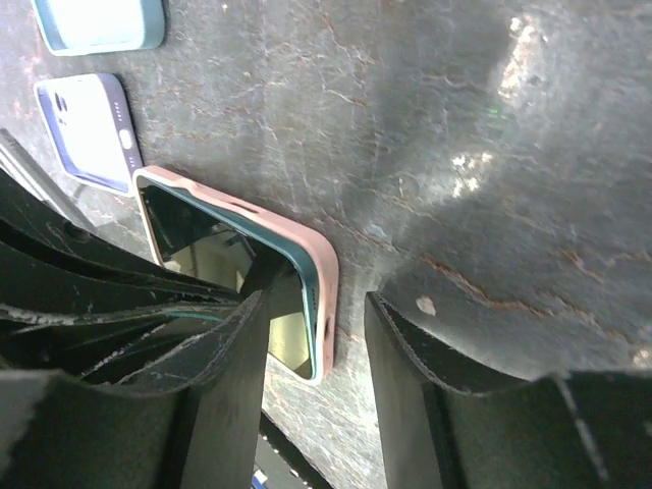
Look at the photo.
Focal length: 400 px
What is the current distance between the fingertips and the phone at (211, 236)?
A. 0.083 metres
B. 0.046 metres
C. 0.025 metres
A
